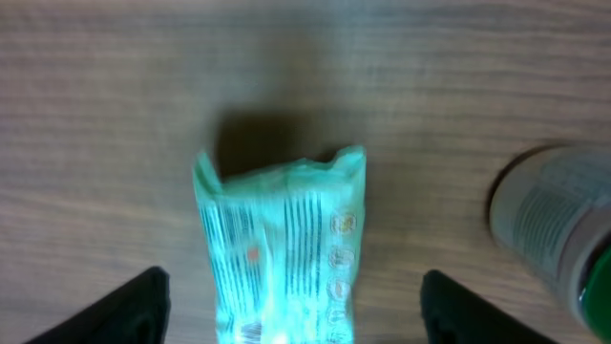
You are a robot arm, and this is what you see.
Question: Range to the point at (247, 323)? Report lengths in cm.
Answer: 12.7 cm

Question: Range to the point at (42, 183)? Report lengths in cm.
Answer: 15.7 cm

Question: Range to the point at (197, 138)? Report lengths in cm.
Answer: 15.1 cm

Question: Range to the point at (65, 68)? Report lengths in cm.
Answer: 13.8 cm

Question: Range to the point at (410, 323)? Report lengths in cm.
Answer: 19.4 cm

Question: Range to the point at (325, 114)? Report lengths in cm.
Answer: 14.8 cm

